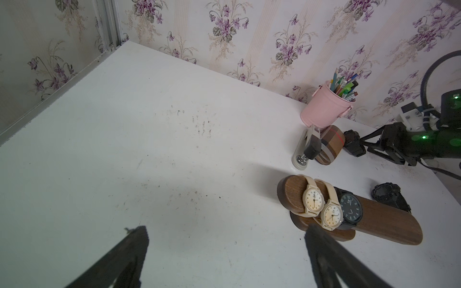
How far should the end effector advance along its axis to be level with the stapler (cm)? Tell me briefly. 25.0 cm along the approach axis.
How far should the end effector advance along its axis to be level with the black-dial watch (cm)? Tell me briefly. 11.4 cm along the approach axis.
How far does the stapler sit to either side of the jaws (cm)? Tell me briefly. 17.9 cm to the right or so.
